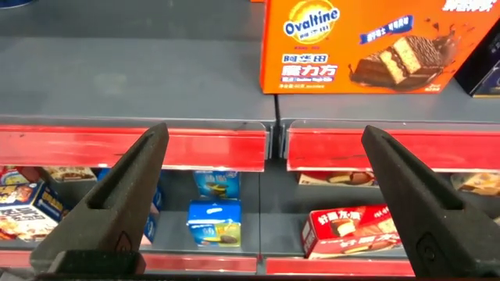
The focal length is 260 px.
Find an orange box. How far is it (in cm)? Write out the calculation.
Pixel: (367, 47)
Opposite edges: (262, 46), (476, 46)
Apparent size = 476 - 262 = 214 px
Actual size ≈ 18.1 cm
Distance from the camera = focal length · actual size / apparent size = 260 · 18.1 / 214 = 22.0 cm
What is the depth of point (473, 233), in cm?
7.0
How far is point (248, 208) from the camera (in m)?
0.63
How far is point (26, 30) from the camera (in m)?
0.34
